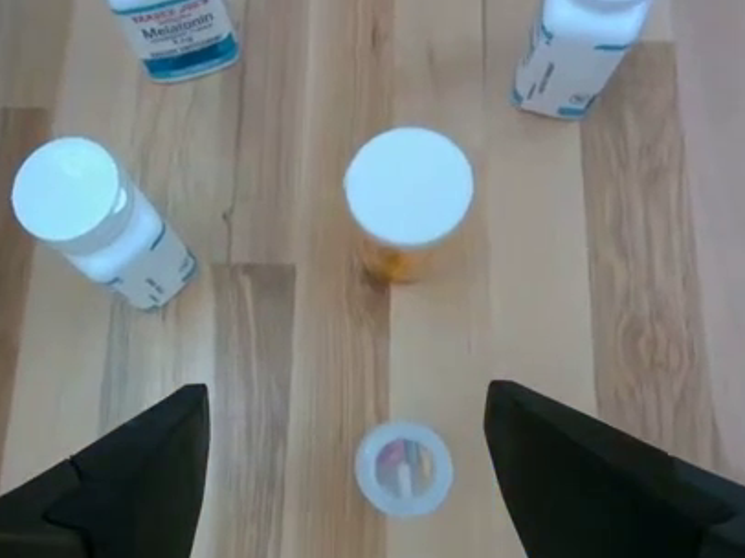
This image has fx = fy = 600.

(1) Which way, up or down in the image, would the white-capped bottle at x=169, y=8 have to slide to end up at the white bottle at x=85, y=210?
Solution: down
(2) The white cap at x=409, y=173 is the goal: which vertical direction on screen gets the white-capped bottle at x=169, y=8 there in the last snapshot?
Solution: down
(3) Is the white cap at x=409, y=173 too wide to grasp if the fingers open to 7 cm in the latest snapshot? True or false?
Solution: false
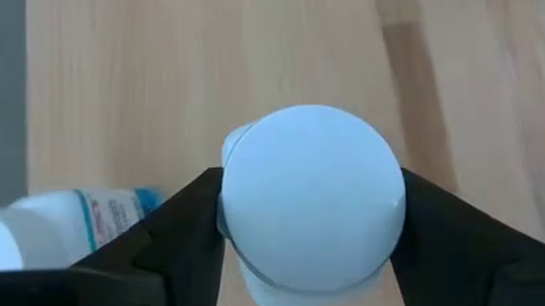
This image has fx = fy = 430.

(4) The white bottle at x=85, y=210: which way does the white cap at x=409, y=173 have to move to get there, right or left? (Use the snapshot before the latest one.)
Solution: left
